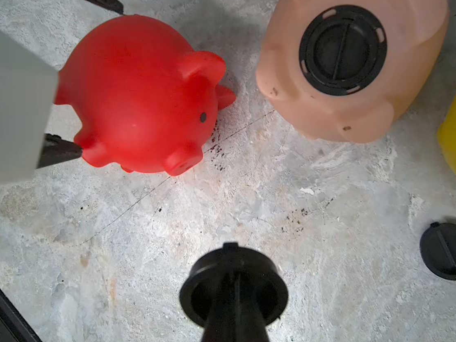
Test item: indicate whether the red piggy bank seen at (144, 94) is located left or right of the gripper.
left

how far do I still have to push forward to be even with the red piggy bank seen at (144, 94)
10.3 centimeters

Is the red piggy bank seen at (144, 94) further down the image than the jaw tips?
no

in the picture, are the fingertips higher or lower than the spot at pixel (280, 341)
higher

